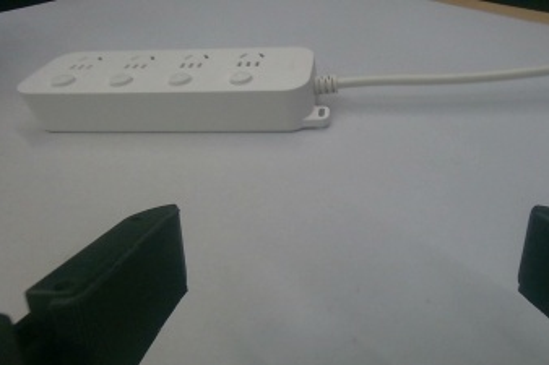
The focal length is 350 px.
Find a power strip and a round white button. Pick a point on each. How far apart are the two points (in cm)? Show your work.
Power strip: at (220, 90), depth ≈ 22.4 cm
Round white button: at (62, 80), depth ≈ 24.3 cm
Difference in the image plane ≈ 11.5 cm
Depth difference = 24.3 - 22.4 = 1.9 cm
Distance = √(difference in the image plane² + depth difference²) = √(11.5² + 1.9²) = 11.7 cm
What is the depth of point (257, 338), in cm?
14.1
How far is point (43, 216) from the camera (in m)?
0.195
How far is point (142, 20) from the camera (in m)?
0.429
